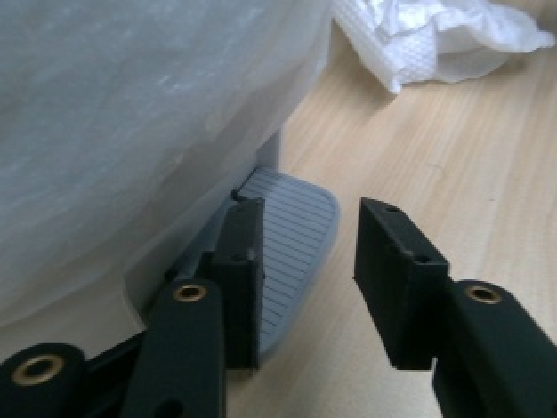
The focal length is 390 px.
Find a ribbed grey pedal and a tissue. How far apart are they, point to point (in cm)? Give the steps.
Ribbed grey pedal: pixel (301, 209), depth: about 13.7 cm
Tissue: pixel (442, 36), depth: about 21.8 cm
Offset across the image: about 12.9 cm
Depth offset = 21.8 - 13.7 = 8.1 cm
Total distance = sqrt(offset across the image^2 + depth offset^2) = sqrt(12.9^2 + 8.1^2) = 15.2 cm
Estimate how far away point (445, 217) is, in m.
0.171
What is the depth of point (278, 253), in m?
0.126
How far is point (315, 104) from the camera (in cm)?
22.3
